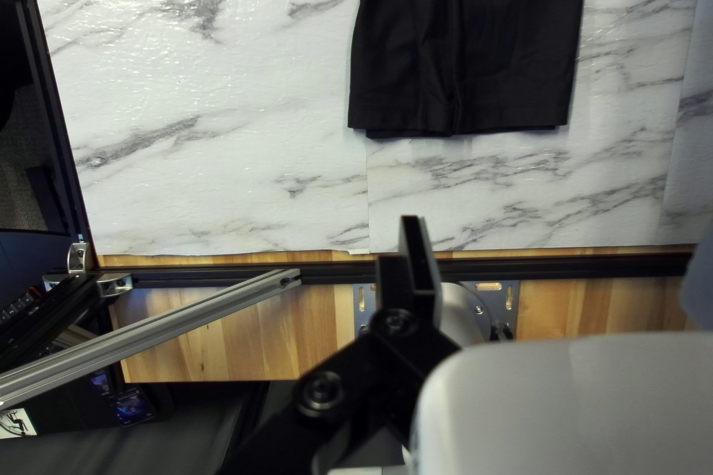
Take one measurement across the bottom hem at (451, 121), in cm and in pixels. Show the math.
Real span ~ 21.0 cm
Edge pixels: (348, 123), (567, 119)
Span in pixels = sqrt((567 - 348)**2 + (123 - 119)**2) = 219 px
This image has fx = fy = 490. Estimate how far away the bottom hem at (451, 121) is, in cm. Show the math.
Depth = focal length * real span / span in pixels = 490 * 21.0 / 219 = 47.0 cm
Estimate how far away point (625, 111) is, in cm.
48.3
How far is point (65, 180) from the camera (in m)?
0.53
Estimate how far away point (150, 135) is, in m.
0.51
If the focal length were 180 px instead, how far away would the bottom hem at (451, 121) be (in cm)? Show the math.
Depth = focal length * real span / span in pixels = 180 * 21.0 / 219 = 17.3 cm
